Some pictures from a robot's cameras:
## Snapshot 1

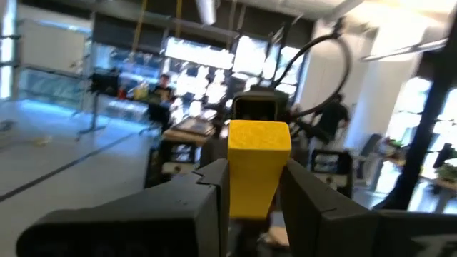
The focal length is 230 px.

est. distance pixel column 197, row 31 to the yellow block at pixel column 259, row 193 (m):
4.69
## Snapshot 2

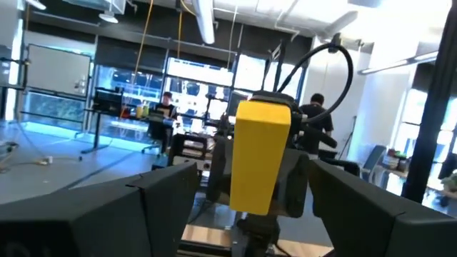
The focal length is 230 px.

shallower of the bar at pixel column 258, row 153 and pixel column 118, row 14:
bar at pixel column 258, row 153
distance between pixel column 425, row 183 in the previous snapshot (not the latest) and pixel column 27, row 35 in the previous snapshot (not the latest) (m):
6.61
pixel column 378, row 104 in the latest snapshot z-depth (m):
3.98
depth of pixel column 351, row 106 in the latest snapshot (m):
4.25
